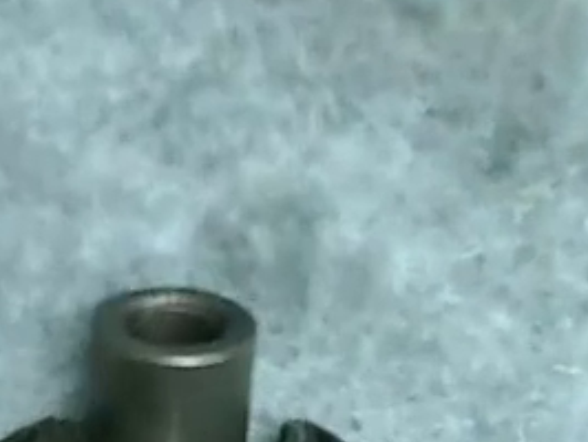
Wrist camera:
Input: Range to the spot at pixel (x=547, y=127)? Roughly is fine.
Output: roughly 11cm
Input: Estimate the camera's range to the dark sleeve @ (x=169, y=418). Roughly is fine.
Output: roughly 10cm
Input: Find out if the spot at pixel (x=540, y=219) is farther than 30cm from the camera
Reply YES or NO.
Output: NO
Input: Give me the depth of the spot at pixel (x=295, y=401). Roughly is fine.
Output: roughly 12cm
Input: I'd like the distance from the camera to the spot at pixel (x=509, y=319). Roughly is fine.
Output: roughly 12cm
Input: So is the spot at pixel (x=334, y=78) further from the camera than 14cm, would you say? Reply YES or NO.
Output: NO
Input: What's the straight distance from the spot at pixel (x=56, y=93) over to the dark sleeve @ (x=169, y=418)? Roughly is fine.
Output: roughly 4cm
